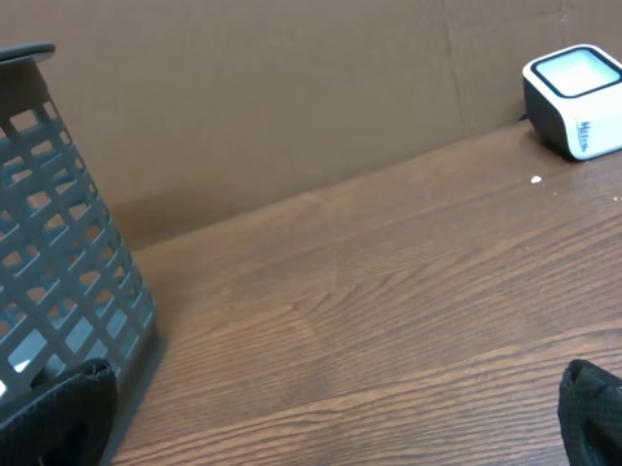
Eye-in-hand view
How far the fingers are from the grey basket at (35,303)?
[1] 20 in [2] 10 in
-> [2] 10 in
